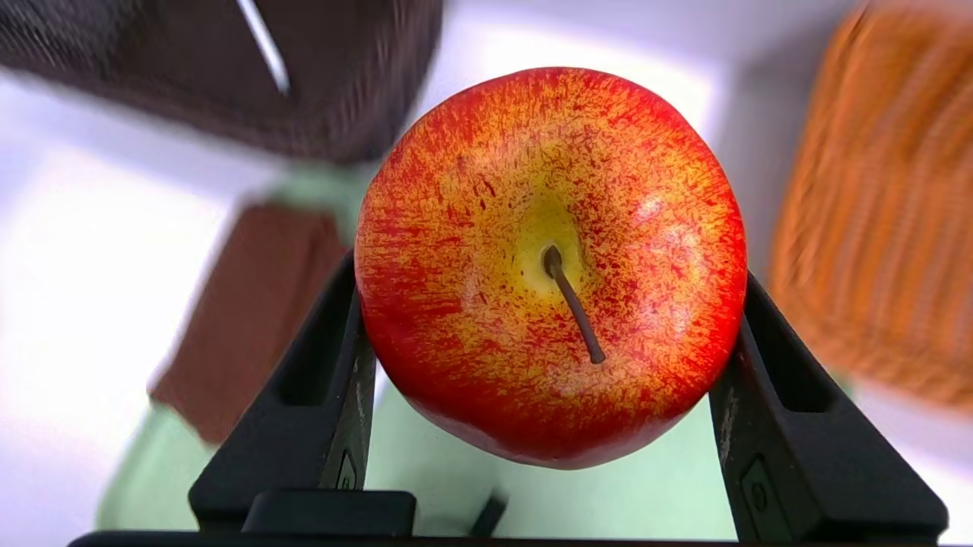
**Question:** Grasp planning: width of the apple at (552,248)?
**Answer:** 7.0 cm

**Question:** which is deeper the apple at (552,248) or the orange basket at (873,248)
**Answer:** The orange basket

